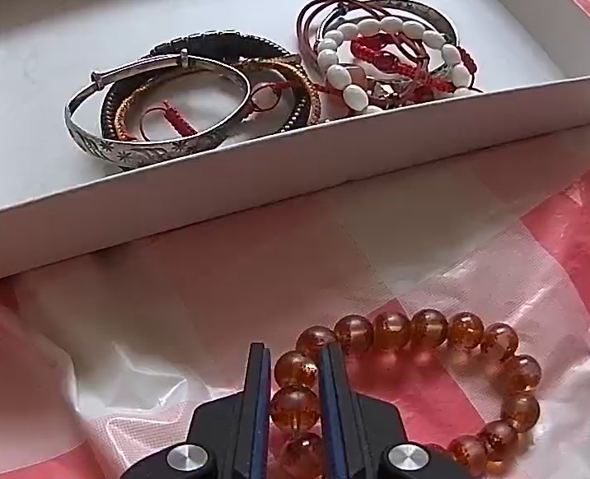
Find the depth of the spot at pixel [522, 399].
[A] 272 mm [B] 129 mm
B
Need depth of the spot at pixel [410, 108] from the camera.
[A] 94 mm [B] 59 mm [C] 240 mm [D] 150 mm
D
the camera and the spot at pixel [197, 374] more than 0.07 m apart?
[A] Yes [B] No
A
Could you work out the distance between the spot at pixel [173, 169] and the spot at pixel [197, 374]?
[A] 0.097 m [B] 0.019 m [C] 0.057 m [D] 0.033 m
C
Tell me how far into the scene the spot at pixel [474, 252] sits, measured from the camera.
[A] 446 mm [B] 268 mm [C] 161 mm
C
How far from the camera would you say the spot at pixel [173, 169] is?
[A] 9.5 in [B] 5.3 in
B
